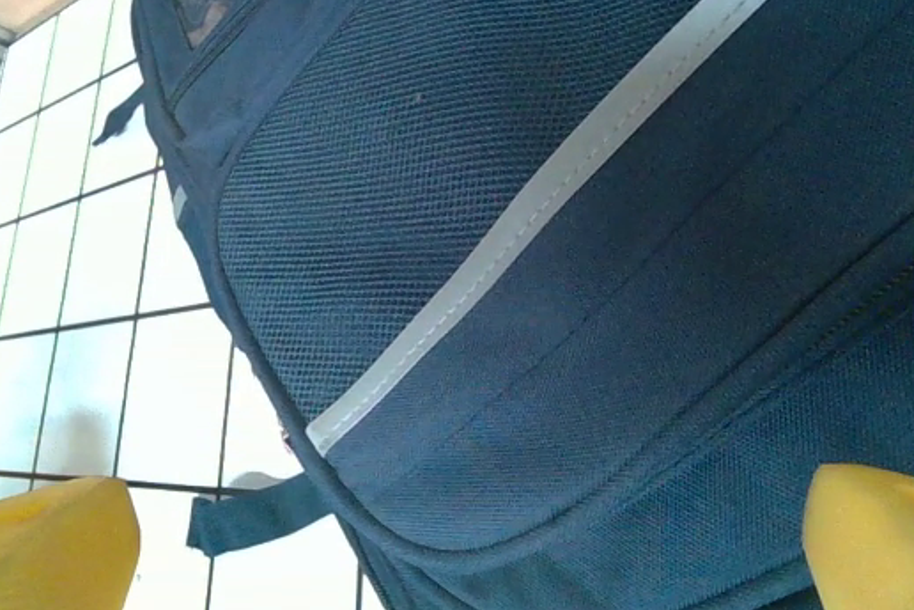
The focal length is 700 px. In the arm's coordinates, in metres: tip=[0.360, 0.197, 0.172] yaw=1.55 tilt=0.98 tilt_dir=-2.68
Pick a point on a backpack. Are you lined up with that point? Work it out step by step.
Backpack: at (594, 174)
Spot straight below the gripper: (669, 509)
Offset right in the picture ≈ 0.002 m
Offset up in the picture ≈ 0.069 m
Picture right, in the arm's axes = (cos(yaw), sin(yaw)) = (cos(1.55), sin(1.55)) = (0.021, 1.000)
Picture up, in the arm's axes = (-sin(yaw), cos(yaw)) = (-1.000, 0.021)
Move = offset right * picture right + offset up * picture up = 0.002 * (0.021, 1.000) + 0.069 * (-1.000, 0.021) = (-0.069, 0.003) m
Goal = tip + move = (0.360, 0.197) + (-0.069, 0.003) = (0.291, 0.200) m
Length of the move = sqrt((-0.069)^2 + 0.003^2) = 0.069 m
Lined up (within 0.02 m)? 0.069 >= 0.02, so no
